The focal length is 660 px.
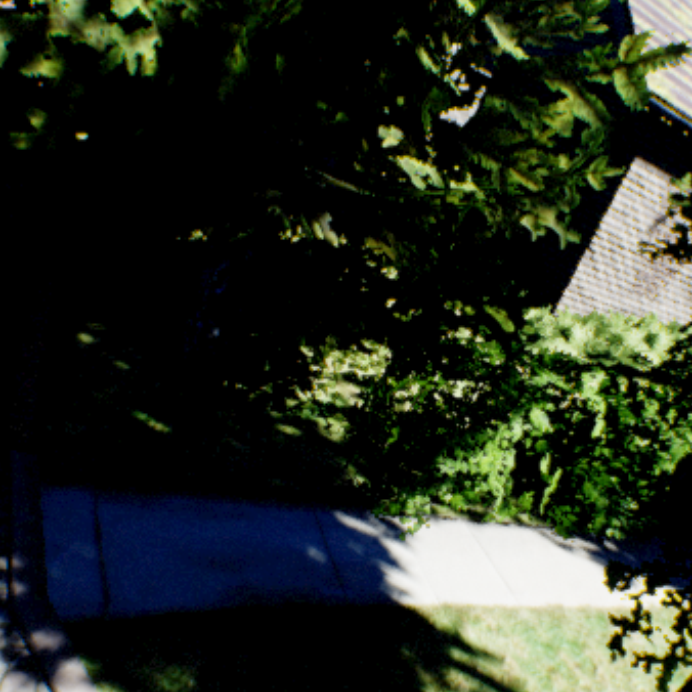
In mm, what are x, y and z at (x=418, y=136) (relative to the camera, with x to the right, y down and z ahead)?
(607, -1604, 5193)

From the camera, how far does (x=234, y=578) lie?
4.65 m

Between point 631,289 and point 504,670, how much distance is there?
25.5 ft

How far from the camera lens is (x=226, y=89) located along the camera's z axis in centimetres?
397

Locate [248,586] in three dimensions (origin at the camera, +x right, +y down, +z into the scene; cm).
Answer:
(-65, 170, 462)

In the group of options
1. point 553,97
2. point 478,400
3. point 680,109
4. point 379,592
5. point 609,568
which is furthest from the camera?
point 553,97

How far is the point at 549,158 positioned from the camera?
646 cm

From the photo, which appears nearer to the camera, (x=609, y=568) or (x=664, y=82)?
(x=609, y=568)

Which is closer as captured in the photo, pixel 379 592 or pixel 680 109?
pixel 379 592

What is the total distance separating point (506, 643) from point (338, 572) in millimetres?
1458

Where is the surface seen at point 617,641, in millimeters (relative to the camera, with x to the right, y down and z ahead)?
(1573, 1713, 3472)

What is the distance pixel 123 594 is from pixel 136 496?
102 cm

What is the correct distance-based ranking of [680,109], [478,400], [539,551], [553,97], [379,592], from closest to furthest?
[379,592] → [478,400] → [539,551] → [680,109] → [553,97]

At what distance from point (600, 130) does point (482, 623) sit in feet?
12.6

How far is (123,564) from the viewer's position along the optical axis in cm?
446

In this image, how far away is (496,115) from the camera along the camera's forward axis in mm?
4881

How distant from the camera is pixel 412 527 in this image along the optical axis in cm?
599

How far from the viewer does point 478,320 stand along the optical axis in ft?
18.2

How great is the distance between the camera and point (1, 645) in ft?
12.1

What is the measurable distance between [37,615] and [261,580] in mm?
1403

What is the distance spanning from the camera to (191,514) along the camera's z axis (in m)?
5.13

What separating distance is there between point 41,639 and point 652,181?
31.8ft

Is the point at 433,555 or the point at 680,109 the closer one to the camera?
the point at 433,555
